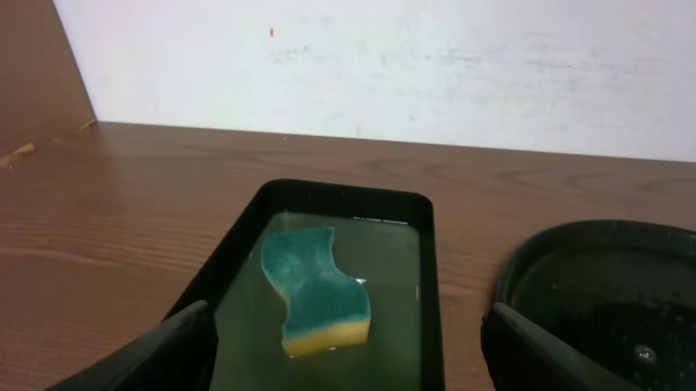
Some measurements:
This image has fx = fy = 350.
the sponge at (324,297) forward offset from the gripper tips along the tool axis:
13.8 centimeters
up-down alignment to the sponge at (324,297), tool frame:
11.6 centimeters down
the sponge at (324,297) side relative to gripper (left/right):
left
